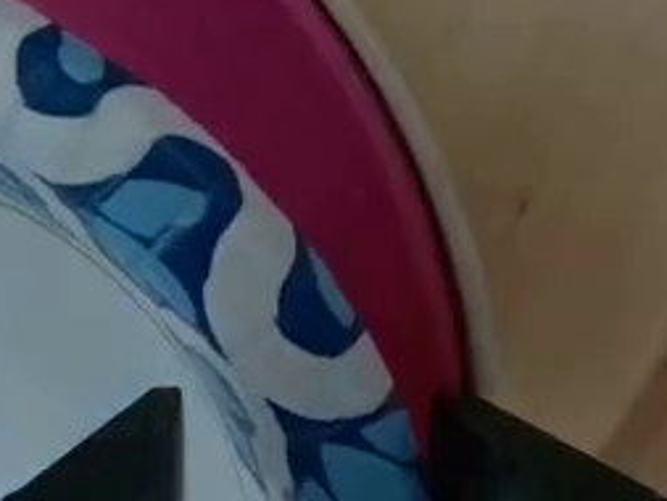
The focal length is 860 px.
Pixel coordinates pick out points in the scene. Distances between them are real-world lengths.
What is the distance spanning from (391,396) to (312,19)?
4.4cm

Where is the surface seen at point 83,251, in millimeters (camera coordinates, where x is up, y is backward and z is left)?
(0, -119, 36)

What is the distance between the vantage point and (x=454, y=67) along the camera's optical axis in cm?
13.4

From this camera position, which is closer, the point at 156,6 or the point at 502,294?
the point at 156,6

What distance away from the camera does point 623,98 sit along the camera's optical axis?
133 mm

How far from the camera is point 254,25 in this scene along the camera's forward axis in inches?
3.73

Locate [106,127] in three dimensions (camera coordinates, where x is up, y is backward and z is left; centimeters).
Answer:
(1.2, -8.3, 2.2)

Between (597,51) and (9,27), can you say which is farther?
(597,51)

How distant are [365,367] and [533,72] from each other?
0.065 metres

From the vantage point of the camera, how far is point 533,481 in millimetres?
80

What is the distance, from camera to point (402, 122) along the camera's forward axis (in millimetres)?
103

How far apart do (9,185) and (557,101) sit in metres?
0.081

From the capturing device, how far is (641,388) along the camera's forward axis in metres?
0.141

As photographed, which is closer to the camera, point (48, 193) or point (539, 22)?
point (48, 193)

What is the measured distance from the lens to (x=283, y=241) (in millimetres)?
86

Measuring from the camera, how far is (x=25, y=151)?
0.274 ft

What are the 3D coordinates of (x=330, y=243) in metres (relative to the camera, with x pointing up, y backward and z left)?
(0.001, -0.089, 0.001)

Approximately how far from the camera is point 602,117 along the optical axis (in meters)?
0.133

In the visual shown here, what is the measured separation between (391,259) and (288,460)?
0.080 ft

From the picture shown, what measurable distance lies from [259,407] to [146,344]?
45mm

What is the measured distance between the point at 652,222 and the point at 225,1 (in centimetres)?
7.7
